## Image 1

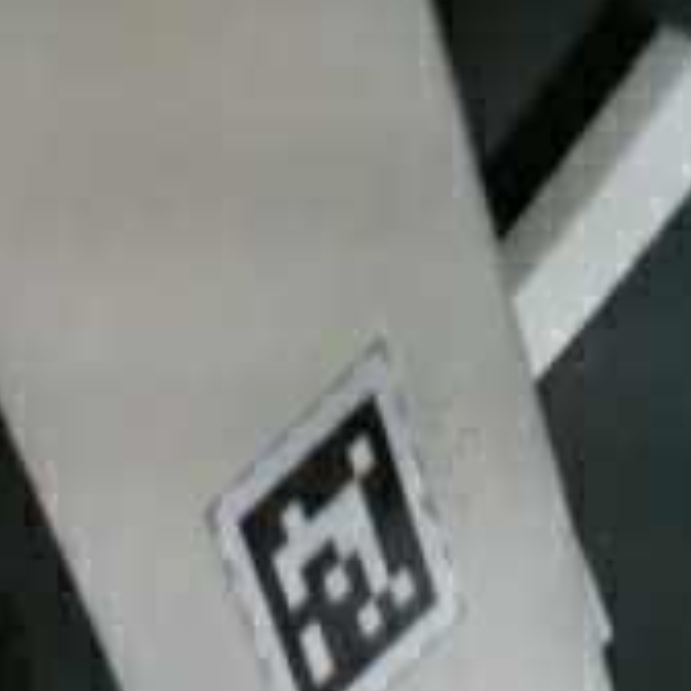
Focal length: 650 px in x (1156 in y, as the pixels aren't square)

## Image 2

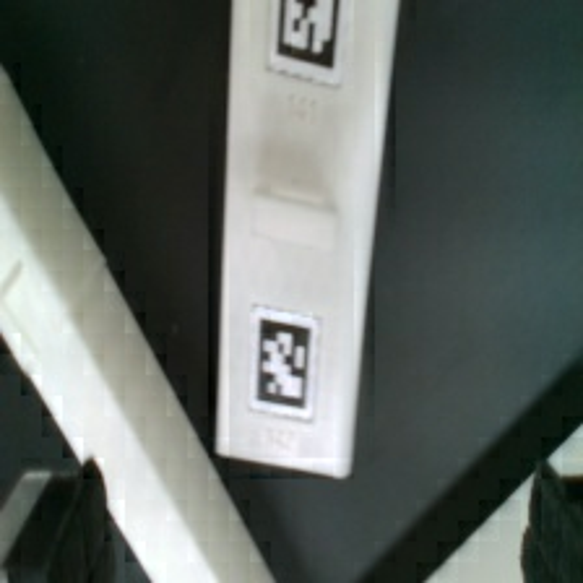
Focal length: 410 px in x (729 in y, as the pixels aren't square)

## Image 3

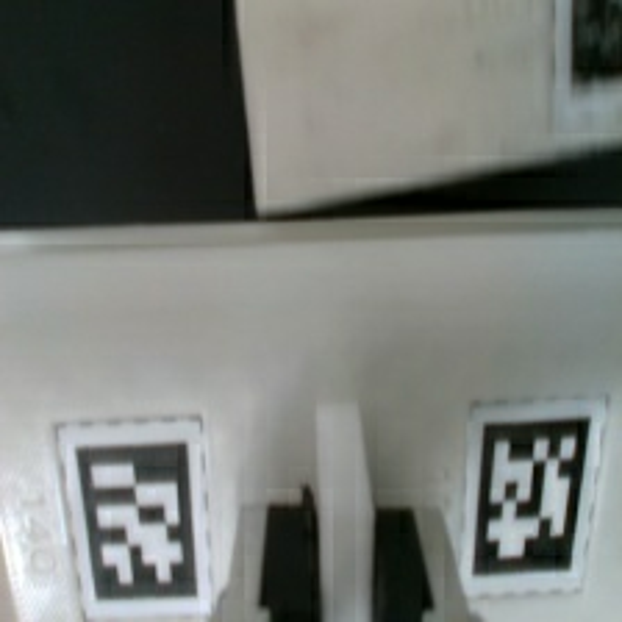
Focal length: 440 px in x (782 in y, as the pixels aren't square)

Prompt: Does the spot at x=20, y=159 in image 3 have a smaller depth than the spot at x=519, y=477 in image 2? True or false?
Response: true

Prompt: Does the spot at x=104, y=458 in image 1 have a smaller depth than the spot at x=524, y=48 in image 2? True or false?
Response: true

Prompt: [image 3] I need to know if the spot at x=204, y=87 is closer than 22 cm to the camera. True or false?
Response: true

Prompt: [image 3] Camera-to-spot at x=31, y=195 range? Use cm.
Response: 14.9 cm

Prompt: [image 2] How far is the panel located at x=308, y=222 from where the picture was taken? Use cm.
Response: 13.1 cm

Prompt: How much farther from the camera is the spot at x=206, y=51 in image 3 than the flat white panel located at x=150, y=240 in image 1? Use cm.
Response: 5.5 cm

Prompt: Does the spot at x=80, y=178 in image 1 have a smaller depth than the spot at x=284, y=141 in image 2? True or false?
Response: true

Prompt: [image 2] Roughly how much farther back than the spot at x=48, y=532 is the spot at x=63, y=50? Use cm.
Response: 8.4 cm

